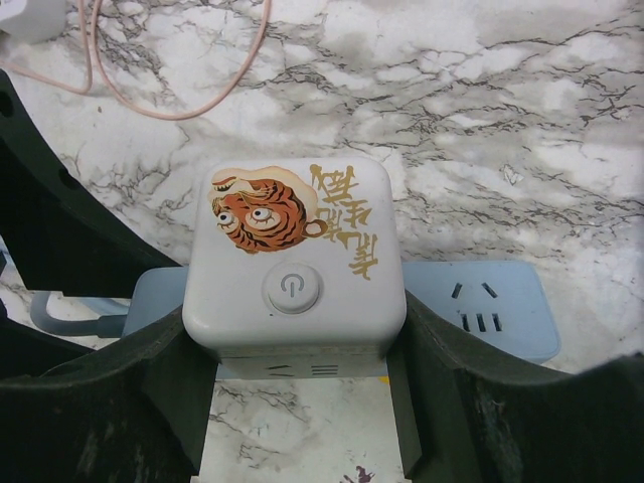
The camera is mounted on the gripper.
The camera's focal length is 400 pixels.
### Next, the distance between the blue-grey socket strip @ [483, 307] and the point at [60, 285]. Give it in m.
0.180

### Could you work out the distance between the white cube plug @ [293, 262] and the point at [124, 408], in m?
0.048

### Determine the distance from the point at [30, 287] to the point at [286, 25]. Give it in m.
0.208

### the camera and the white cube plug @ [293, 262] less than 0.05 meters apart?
no

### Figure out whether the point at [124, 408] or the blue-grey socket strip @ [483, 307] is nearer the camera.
point at [124, 408]

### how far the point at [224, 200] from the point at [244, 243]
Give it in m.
0.015

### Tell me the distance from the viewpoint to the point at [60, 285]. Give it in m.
0.174

